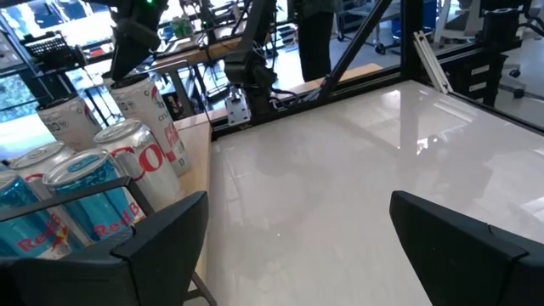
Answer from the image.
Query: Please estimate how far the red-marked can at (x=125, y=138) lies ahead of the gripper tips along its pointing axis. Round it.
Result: around 0.19 m
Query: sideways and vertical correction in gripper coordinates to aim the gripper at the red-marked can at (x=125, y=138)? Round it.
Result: left by 0.18 m; down by 0.03 m
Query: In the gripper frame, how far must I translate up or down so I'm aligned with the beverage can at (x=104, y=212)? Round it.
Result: down by 0.07 m
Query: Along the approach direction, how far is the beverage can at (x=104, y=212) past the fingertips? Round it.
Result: around 0.10 m
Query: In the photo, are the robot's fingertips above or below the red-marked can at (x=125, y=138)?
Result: below
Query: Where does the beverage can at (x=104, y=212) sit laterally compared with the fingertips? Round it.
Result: left by 0.15 m
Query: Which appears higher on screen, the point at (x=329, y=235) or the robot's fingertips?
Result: the robot's fingertips
